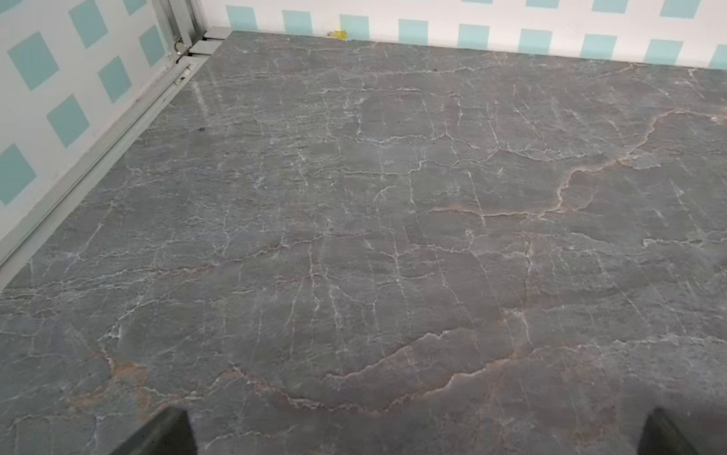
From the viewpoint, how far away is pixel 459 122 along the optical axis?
0.319 m

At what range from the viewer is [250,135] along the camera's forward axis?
32.4 centimetres

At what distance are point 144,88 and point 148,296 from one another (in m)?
0.270

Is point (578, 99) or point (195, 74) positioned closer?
point (578, 99)

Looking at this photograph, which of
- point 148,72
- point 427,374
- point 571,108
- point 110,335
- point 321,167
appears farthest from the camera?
point 148,72

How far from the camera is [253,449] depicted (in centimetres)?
19.5

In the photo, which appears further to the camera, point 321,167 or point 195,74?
point 195,74

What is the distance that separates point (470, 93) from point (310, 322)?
0.212m

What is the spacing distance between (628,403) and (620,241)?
88 millimetres

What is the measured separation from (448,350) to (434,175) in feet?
0.369

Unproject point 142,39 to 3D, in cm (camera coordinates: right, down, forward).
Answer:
(-20.4, -16.7, 43.2)

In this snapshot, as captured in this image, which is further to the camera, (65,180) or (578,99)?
(65,180)

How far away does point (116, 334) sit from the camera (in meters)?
0.233

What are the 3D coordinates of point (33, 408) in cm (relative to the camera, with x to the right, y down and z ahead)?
(-13.7, 6.9, 21.4)

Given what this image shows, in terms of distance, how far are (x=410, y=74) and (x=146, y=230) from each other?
8.72 inches

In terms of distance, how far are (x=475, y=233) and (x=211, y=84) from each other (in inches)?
9.64

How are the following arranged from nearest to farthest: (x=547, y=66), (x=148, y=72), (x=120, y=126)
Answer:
1. (x=547, y=66)
2. (x=120, y=126)
3. (x=148, y=72)

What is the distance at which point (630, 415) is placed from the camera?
188 millimetres

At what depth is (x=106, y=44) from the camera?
1.294 ft

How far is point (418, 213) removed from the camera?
10.53 inches

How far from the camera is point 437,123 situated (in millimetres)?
319

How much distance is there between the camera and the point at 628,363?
7.91 inches

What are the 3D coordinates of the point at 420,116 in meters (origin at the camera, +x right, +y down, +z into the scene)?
(0.043, -0.078, 0.327)
